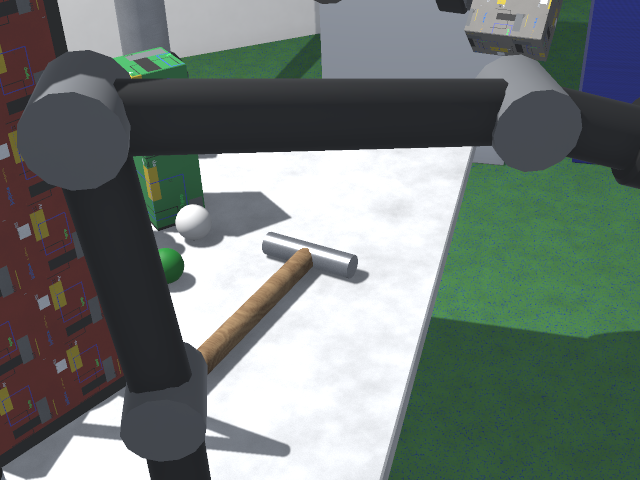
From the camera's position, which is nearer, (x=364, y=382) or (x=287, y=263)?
(x=364, y=382)

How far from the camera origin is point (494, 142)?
49.5 centimetres

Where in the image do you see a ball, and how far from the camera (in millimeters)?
(193, 222), 965 millimeters

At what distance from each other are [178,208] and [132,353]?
1.741 feet

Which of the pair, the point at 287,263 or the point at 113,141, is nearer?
the point at 113,141

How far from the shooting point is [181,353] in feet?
1.694

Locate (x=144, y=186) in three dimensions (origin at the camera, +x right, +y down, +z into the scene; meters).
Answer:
(-0.213, -0.065, 1.000)

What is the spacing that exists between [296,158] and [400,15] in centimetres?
123.1

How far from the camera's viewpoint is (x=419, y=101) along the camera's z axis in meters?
0.474

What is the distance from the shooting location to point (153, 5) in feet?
3.529

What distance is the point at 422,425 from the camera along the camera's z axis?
5.129 ft

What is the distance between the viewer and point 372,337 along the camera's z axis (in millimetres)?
828

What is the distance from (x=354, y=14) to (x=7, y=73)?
1.923 metres

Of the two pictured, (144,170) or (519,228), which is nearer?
(144,170)

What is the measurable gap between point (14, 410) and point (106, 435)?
0.618 feet

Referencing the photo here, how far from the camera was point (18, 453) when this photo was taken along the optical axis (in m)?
0.567

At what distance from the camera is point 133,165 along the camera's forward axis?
45.0 cm

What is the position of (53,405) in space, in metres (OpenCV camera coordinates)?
(-0.185, 0.115, 0.575)
